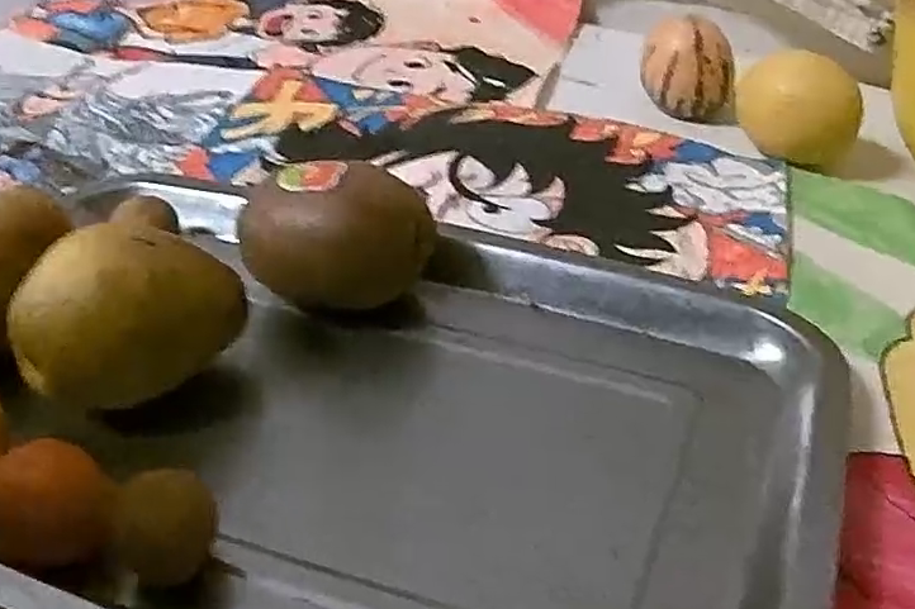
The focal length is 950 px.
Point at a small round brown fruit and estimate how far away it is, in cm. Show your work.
Position in the image: (167, 521)
Edge pixels: (164, 470), (164, 588)
Apparent size = 588 − 470 = 118 px
Actual size ≈ 2.9 cm
Depth = focal length × actual size ÷ apparent size = 950 × 2.9 ÷ 118 = 23.3 cm
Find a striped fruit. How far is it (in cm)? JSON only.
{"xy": [688, 57], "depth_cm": 41.5}
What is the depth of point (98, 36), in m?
0.53
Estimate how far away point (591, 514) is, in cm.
24.7
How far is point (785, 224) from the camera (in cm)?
35.4
